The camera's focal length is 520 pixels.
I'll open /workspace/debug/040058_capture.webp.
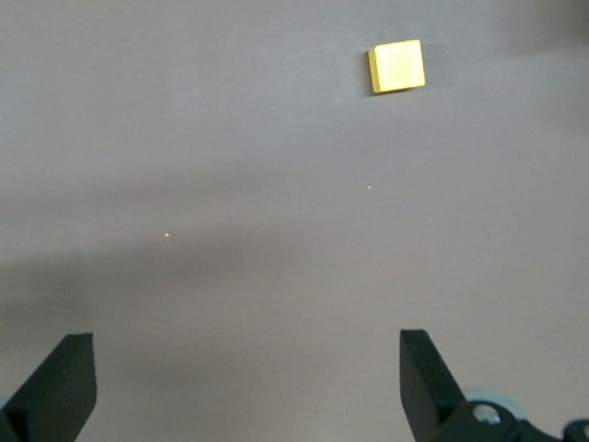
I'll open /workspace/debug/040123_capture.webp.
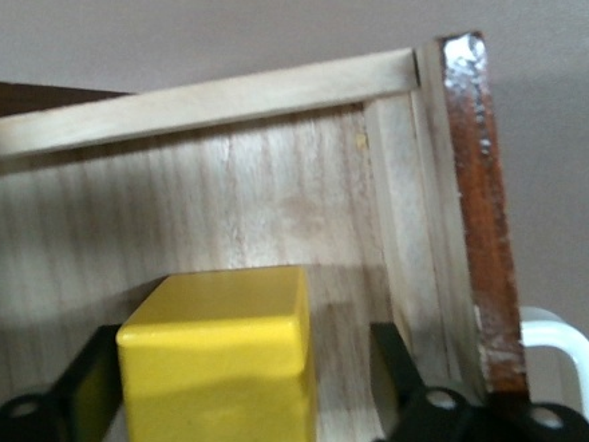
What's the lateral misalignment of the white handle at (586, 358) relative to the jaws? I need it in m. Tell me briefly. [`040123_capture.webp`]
Around 0.097 metres right.
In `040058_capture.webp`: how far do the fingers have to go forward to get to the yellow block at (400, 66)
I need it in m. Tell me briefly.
Something like 0.402 metres.
